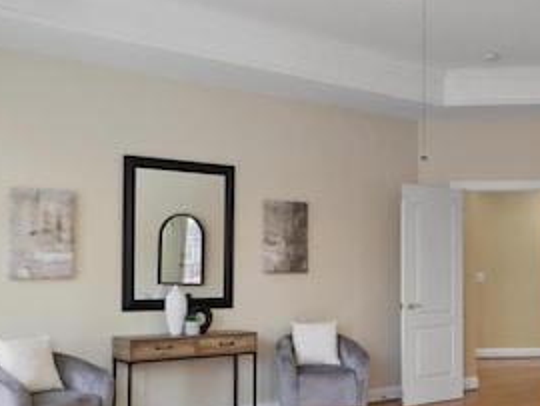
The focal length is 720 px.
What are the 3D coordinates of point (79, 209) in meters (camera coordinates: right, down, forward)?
(-1.33, 0.07, 5.55)

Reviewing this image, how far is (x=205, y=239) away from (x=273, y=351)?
1115 mm

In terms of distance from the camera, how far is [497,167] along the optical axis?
6.87m

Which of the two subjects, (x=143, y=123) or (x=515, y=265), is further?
(x=515, y=265)

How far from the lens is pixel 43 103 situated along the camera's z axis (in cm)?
552

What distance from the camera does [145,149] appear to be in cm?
582

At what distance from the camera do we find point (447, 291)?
22.1ft

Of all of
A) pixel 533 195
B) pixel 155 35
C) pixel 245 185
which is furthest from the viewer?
pixel 533 195

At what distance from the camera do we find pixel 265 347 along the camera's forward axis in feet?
20.1

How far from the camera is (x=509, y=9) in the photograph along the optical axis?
4970 mm

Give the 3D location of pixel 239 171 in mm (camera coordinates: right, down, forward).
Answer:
(-230, -251, 6201)

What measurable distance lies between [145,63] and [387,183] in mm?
2491

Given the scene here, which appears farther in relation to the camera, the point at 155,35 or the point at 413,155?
the point at 413,155

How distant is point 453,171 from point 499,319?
3.75 metres

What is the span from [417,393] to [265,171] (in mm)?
2452

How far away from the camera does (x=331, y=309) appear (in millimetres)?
6488

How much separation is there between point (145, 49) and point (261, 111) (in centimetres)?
134

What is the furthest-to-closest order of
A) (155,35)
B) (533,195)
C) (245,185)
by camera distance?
(533,195) > (245,185) > (155,35)

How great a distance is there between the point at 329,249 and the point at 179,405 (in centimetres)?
189

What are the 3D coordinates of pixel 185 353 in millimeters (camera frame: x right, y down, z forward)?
(-606, 1108, 5396)

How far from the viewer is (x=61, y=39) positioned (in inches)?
204

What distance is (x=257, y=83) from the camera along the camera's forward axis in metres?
6.01

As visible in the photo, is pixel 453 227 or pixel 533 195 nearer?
pixel 453 227
